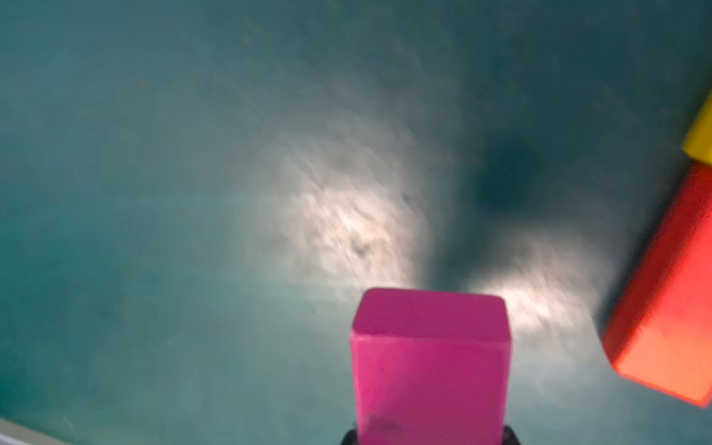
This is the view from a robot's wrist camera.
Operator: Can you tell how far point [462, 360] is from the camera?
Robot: Around 67 mm
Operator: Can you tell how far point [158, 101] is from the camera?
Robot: Around 137 mm
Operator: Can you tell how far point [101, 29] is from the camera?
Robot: Around 135 mm
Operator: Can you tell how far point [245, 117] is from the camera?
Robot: Around 131 mm
